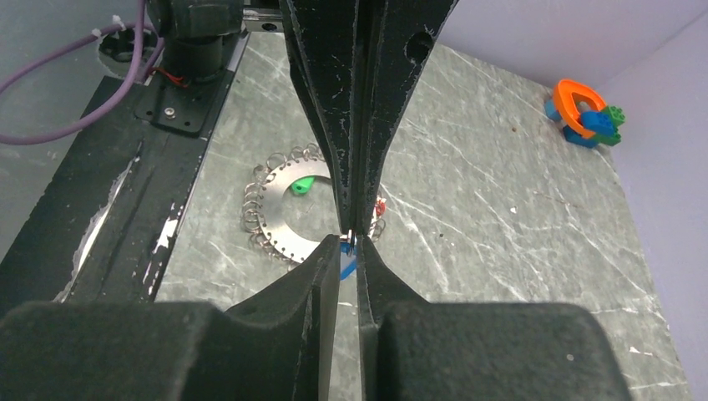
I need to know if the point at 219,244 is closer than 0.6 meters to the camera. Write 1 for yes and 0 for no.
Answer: 1
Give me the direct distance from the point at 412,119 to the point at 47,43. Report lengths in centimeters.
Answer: roughly 46.0 centimeters
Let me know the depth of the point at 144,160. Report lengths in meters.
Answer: 0.381 meters.
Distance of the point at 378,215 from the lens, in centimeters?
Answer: Approximately 45.6 centimeters.
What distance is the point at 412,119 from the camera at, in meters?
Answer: It's roughly 0.558 meters from the lens.
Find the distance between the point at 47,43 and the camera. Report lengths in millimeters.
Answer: Close to 400 millimeters.
